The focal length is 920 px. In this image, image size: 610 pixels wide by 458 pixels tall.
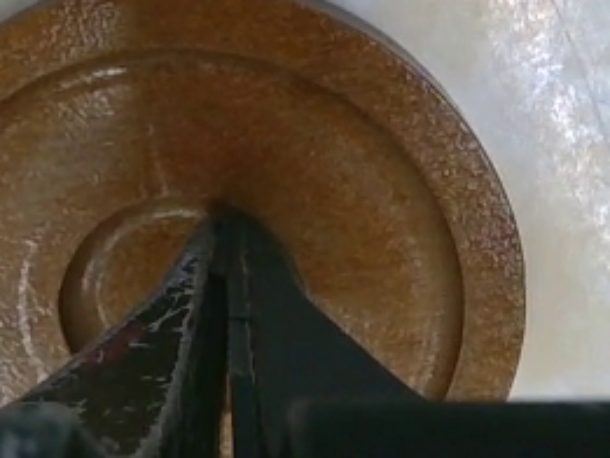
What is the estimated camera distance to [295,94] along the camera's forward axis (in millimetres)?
142

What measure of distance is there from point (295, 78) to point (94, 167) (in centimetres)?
3.6

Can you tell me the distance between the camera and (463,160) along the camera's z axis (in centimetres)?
14.4

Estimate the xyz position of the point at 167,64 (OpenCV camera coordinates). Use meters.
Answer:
(-0.021, -0.025, 0.139)

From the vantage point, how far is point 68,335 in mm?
159

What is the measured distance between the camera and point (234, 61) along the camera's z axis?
139 millimetres

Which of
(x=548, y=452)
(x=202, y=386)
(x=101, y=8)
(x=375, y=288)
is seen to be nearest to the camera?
(x=548, y=452)

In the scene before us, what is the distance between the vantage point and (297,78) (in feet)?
0.460

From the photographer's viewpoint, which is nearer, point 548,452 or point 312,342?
point 548,452

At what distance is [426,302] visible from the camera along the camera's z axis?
15.4 centimetres

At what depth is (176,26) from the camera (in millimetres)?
135

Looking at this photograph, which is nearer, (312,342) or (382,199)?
(312,342)

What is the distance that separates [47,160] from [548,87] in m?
0.081

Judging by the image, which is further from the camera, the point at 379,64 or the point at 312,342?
the point at 379,64

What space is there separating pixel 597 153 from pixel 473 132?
2.3 cm

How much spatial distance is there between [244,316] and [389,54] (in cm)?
5.4

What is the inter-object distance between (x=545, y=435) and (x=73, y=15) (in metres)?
0.114

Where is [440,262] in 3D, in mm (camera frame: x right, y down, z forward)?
(22, 5, 151)

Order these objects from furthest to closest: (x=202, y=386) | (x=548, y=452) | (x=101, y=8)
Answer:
(x=101, y=8)
(x=202, y=386)
(x=548, y=452)

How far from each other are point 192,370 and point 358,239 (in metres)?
0.066

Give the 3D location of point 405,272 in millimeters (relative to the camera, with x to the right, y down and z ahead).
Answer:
(16, 7, 152)

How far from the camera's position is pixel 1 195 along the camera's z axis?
14.7 cm

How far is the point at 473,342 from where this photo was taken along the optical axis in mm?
156
